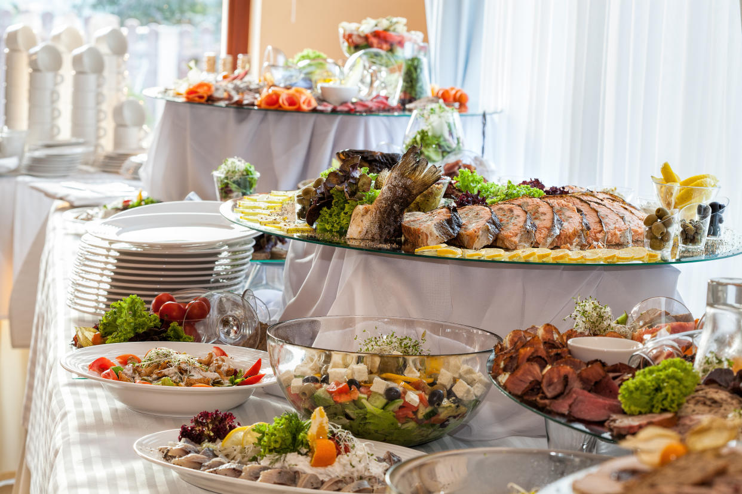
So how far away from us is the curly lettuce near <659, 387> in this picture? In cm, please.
Approx. 122 cm
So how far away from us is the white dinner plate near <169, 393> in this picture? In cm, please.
Approx. 159 cm
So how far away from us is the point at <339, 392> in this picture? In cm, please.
Approx. 148 cm
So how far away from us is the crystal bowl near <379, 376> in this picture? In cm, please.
Approx. 148 cm
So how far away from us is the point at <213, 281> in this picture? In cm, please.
Approx. 211 cm
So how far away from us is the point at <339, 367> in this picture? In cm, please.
Approx. 148 cm
